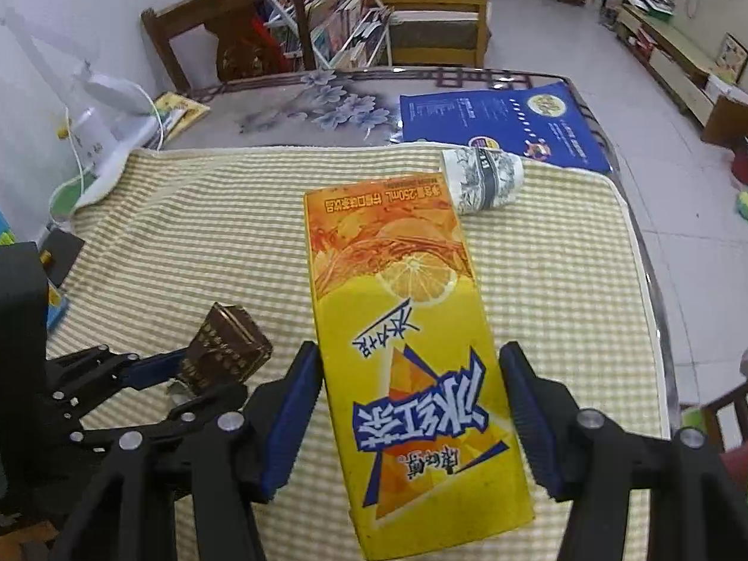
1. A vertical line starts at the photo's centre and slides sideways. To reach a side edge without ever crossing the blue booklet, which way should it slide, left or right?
left
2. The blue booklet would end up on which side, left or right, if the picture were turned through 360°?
right
